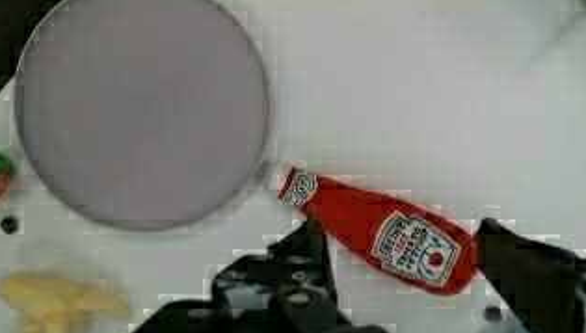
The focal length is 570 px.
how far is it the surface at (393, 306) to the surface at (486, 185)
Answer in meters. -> 0.154m.
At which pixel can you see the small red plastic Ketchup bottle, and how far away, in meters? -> (382, 231), 0.536m
